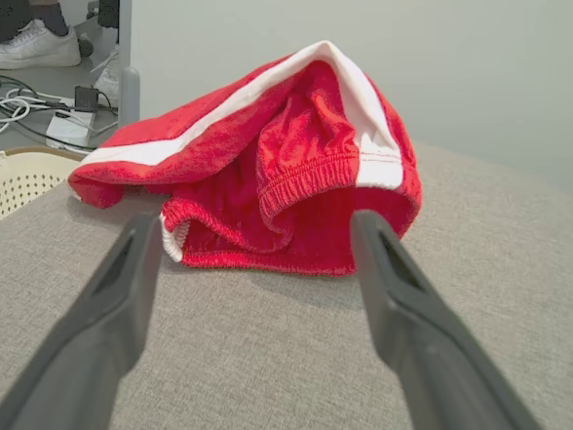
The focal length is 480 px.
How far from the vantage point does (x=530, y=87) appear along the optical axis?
2.334 feet

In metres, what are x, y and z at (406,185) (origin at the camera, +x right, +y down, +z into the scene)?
(0.060, -0.015, 0.244)

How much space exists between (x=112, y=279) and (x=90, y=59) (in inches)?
69.54

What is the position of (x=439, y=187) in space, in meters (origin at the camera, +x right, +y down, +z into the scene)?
(0.134, -0.024, 0.430)

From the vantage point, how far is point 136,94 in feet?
3.17

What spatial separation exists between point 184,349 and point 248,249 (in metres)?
0.07

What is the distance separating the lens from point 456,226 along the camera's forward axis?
14.81 inches

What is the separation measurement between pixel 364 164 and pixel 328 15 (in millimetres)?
589

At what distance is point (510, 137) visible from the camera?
759mm

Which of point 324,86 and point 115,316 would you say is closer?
point 115,316

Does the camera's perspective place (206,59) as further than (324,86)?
Yes

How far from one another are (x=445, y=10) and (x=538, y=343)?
0.56m

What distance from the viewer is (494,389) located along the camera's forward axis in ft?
0.23

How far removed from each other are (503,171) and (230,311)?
1.167 feet

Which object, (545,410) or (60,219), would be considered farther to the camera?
(60,219)

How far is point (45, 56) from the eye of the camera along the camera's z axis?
4.942ft

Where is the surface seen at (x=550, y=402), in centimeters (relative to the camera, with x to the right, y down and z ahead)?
(13.2, 9.3, 25.7)

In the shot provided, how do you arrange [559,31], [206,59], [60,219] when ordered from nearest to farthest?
[60,219] < [559,31] < [206,59]

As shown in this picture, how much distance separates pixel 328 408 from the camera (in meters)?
0.24

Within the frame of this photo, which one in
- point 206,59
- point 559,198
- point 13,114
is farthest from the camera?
point 13,114

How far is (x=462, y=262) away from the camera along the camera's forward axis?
34.0cm

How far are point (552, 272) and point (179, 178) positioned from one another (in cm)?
26.2

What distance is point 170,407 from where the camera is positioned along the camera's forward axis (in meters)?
0.23
